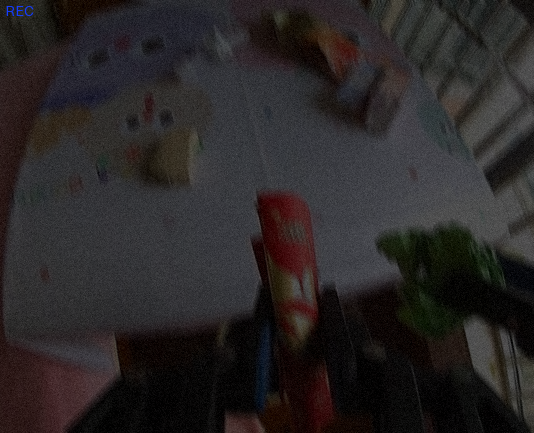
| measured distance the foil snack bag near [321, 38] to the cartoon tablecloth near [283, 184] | 256mm |
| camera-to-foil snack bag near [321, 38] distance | 381mm |
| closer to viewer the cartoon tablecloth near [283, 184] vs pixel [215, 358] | Pixel [215, 358] |
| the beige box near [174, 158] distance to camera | 287mm |
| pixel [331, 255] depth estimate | 280mm |
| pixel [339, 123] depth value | 358mm |
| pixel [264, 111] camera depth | 355mm |
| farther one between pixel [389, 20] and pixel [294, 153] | Pixel [389, 20] |
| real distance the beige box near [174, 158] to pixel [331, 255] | 187mm |
